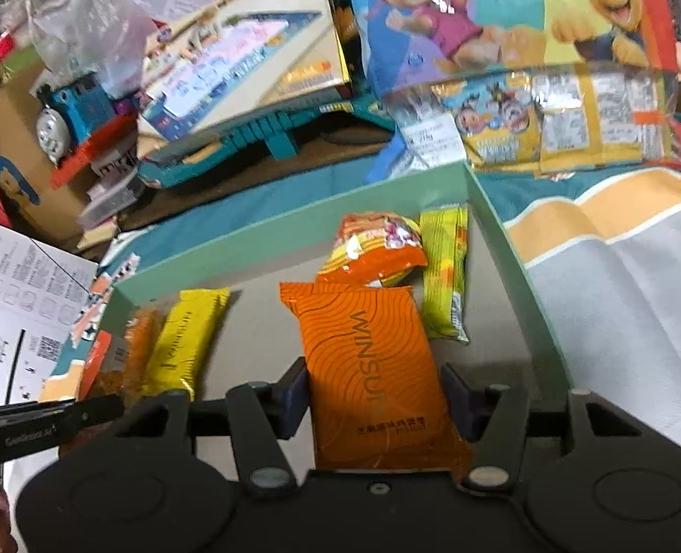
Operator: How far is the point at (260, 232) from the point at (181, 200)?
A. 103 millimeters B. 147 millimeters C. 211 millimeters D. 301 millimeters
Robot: D
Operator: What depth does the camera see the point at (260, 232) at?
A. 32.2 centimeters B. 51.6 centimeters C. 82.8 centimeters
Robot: A
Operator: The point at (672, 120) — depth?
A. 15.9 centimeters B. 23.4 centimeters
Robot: B
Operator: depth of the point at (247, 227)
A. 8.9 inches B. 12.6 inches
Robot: B
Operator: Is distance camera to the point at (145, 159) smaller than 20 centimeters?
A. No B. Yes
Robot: A
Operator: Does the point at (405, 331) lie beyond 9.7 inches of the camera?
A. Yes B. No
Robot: B
